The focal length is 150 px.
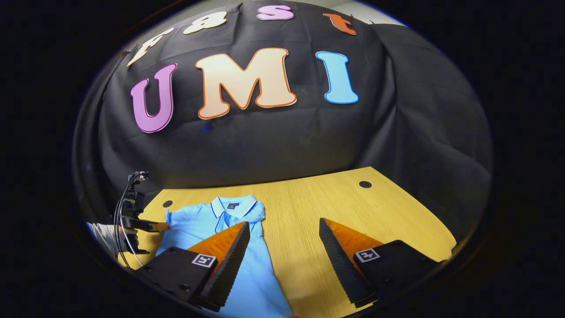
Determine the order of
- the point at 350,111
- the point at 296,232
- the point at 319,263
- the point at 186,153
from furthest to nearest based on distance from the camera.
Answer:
the point at 350,111 > the point at 186,153 > the point at 296,232 > the point at 319,263

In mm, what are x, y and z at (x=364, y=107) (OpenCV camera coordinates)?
(371, -283, 520)

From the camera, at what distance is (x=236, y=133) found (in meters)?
0.472

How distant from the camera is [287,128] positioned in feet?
1.634

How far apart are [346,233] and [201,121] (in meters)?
0.529

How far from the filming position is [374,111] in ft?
1.808

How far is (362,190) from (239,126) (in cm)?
51.9

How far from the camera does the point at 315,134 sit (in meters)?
0.526

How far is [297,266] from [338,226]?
216 millimetres

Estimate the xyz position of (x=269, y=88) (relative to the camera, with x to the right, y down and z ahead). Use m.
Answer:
(-0.045, -0.294, 0.432)

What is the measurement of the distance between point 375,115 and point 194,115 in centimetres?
80.0

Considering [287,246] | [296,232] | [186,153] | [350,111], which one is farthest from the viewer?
[350,111]

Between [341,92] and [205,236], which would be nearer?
[205,236]

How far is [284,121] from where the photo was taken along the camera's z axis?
19.12 inches

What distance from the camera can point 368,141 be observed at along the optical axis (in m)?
0.607

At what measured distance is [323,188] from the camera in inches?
19.93

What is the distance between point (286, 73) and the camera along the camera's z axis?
0.425m

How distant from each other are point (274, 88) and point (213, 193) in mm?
518

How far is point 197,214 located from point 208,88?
503 mm

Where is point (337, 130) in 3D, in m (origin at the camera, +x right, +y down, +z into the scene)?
(0.222, -0.150, 0.535)

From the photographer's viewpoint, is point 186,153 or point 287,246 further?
point 186,153

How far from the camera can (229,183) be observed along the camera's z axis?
565 millimetres

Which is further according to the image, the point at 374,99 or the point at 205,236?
the point at 374,99
